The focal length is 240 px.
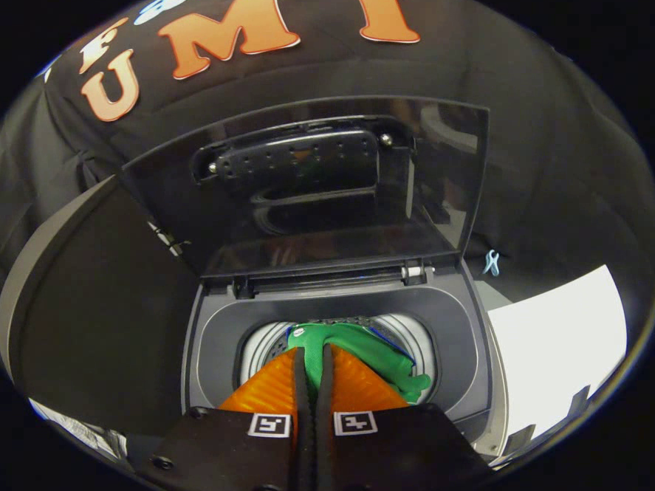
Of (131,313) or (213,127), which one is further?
(131,313)

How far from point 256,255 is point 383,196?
17.2cm

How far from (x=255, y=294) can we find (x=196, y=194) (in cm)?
17.5

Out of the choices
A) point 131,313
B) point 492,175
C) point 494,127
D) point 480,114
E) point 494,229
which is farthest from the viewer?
point 494,229

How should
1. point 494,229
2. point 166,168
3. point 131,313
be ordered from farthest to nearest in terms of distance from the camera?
point 494,229 > point 131,313 > point 166,168

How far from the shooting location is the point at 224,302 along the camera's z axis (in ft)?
1.02

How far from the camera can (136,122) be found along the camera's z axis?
49.2 cm

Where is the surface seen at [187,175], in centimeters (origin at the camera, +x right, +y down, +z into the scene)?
(-14.2, -8.3, 20.3)

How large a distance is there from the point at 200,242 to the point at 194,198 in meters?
0.07

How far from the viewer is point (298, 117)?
173 mm

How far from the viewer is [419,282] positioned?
279 mm

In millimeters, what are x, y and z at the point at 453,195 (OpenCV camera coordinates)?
(136, -62, 227)

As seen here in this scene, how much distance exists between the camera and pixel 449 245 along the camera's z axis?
0.900 ft

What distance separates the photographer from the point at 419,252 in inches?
11.16

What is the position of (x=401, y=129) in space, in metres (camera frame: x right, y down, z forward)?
(0.067, -0.118, 0.181)

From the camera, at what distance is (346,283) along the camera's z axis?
30.2 cm

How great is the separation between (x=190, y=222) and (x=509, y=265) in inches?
47.61

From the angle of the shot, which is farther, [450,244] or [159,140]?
[159,140]

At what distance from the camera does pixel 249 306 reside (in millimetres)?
304

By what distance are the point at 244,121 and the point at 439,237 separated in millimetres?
254

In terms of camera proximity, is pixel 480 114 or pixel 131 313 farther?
pixel 131 313

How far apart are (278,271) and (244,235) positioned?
0.240 feet

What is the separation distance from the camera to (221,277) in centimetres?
31.5
